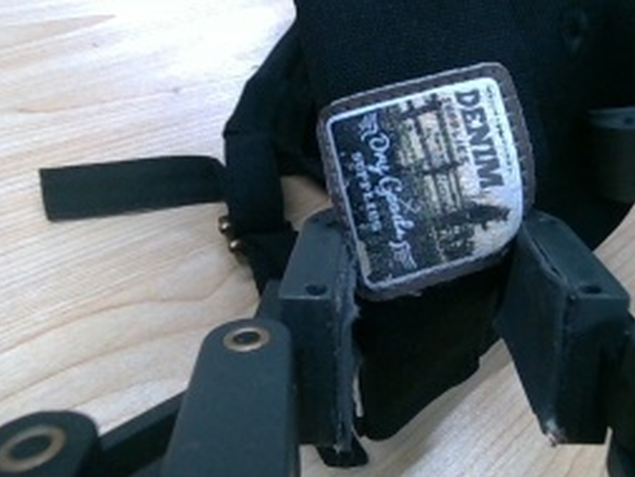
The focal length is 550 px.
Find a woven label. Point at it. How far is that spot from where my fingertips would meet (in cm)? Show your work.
Where the fingertips would meet: pixel (423, 252), depth ≈ 11.2 cm
Woven label: pixel (422, 139), depth ≈ 9.2 cm
Ahead = object depth − fingertip depth = 9.2 − 11.2 = -2.0 cm
Right of the fingertips ≈ -0.2 cm
Down from the fingertips ≈ -2.0 cm
Straight-line distance = √(ahead² + right² + down²) = √((-2.0)² + (-0.2)² + (-2.0)²) = 2.8 cm
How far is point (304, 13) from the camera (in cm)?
9.4
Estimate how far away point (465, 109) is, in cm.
9.2
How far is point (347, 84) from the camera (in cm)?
9.5
